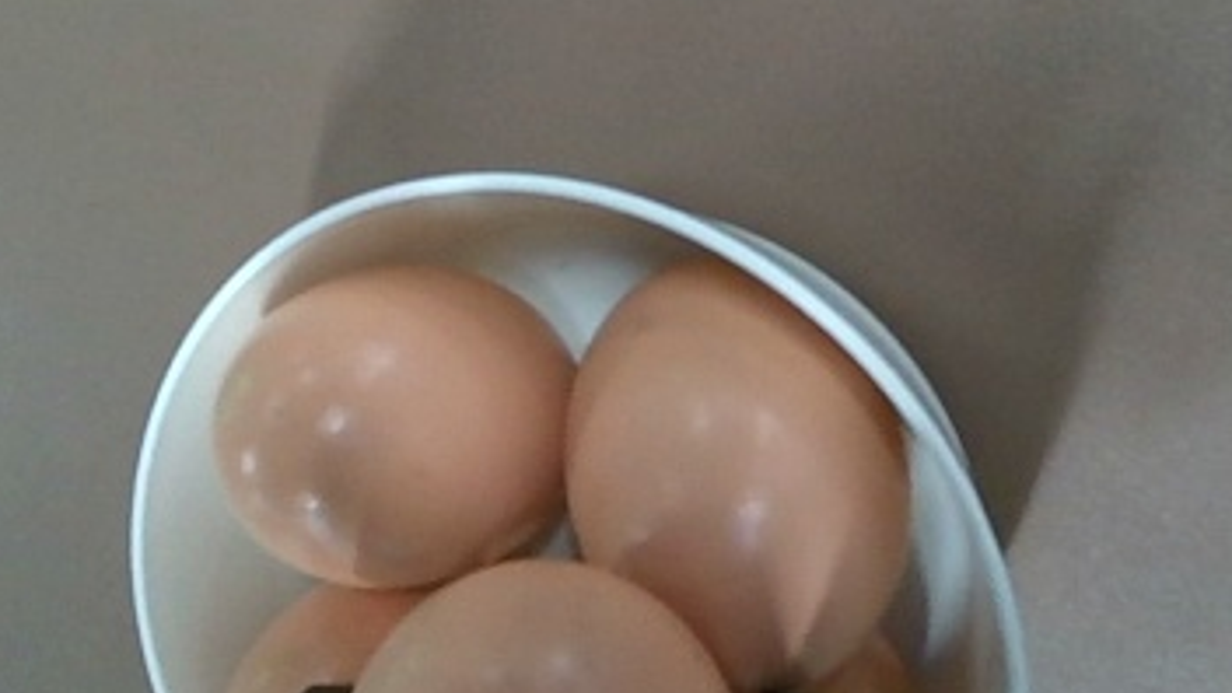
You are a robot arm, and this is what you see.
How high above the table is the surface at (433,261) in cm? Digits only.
3.4
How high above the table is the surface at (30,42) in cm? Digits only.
0.0
